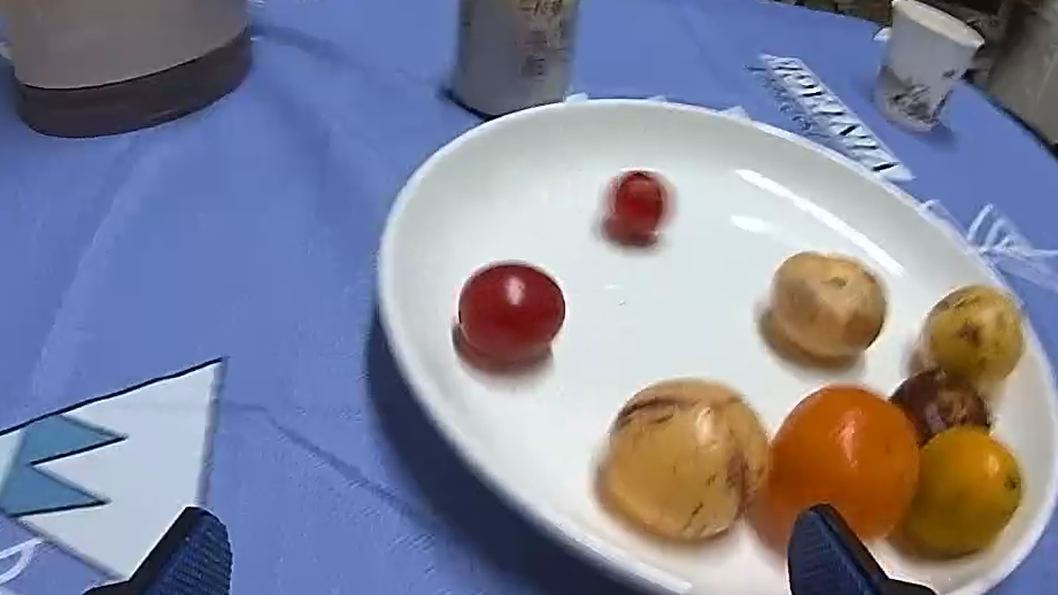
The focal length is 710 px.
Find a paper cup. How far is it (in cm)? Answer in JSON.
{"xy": [932, 48], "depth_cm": 40.6}
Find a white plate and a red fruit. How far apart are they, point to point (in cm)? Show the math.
White plate: at (517, 188), depth ~ 28.4 cm
Red fruit: at (510, 307), depth ~ 21.3 cm
Gap across the image ~ 4.9 cm
Depth gap = 28.4 - 21.3 = 7.1 cm
Total distance = sqrt(gap across the image**2 + depth gap**2) = sqrt(4.9**2 + 7.1**2) = 8.6 cm
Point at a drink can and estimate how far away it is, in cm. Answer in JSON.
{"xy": [517, 7], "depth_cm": 32.4}
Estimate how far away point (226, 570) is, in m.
0.110
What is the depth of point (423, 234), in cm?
23.6
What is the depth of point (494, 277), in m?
0.217
